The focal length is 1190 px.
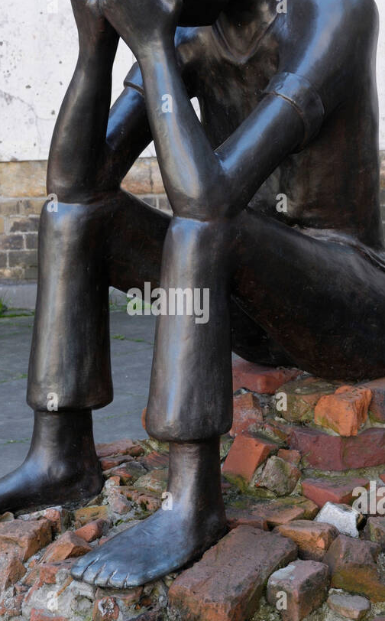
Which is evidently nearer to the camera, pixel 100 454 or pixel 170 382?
pixel 170 382

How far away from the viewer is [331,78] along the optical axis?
9.39 feet

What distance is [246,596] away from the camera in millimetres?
2563

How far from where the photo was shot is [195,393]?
8.65ft

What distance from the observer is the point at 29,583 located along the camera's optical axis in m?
2.80

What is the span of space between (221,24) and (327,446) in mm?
1115

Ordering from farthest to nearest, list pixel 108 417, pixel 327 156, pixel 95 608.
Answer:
1. pixel 108 417
2. pixel 327 156
3. pixel 95 608

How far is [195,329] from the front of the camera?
8.63ft

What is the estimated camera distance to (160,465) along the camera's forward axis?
329cm

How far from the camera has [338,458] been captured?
3.06 m

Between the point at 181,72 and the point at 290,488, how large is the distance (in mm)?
1099

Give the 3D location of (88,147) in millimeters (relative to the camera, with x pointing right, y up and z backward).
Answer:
(-255, 396, -2922)

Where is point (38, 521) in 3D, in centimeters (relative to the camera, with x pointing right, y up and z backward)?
(-38, -52, -291)

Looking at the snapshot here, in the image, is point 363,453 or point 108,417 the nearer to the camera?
point 363,453

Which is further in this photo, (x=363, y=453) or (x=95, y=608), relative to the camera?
(x=363, y=453)

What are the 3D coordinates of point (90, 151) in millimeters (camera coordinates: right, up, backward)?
(-250, 389, -2926)

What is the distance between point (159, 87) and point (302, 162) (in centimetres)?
57

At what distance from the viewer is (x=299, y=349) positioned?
10.0ft

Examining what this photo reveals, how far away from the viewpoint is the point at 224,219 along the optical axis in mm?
2638

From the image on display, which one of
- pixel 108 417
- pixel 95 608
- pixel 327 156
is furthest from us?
pixel 108 417

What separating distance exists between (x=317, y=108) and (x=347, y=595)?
1.13 meters

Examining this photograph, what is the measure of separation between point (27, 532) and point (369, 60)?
145 cm

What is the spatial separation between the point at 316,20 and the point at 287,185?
17.9 inches
